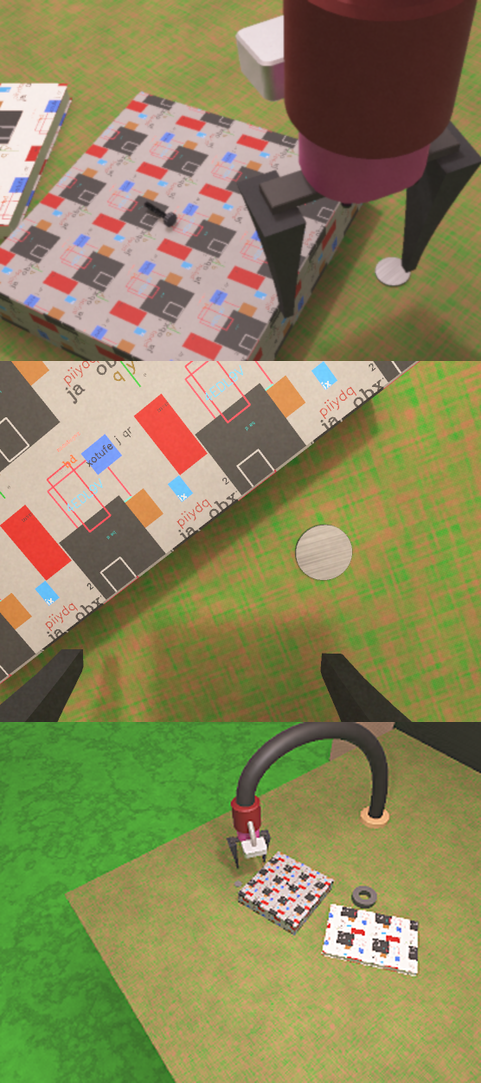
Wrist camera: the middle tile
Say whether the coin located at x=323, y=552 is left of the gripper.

no

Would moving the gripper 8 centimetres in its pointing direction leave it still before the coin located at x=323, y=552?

no

